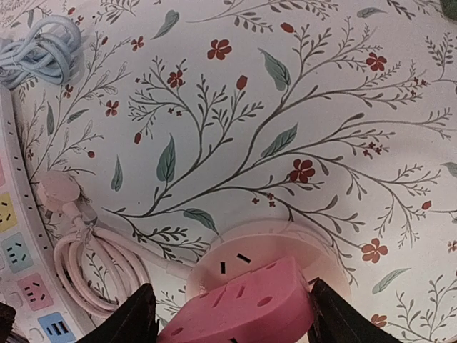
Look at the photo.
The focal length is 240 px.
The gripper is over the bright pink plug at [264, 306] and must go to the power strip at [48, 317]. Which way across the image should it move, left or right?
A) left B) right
A
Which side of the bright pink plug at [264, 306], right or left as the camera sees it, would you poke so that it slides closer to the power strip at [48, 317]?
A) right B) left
A
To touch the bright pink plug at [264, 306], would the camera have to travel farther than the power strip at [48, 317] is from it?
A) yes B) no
B
